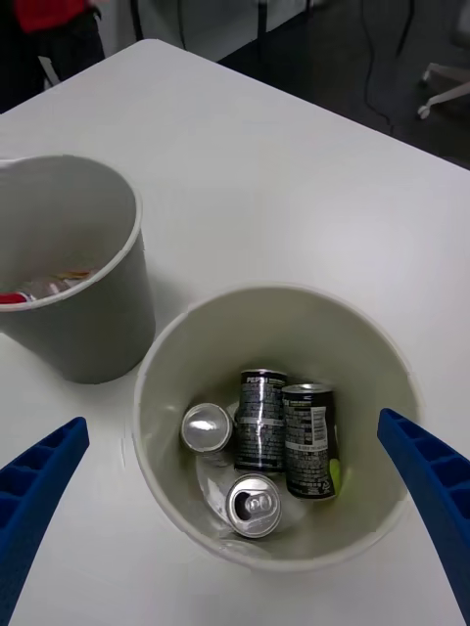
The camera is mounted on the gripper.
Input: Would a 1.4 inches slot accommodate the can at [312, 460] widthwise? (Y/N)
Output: N
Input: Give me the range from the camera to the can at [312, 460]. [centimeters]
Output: 36.3 centimeters
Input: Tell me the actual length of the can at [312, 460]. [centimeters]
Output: 10.8 centimeters
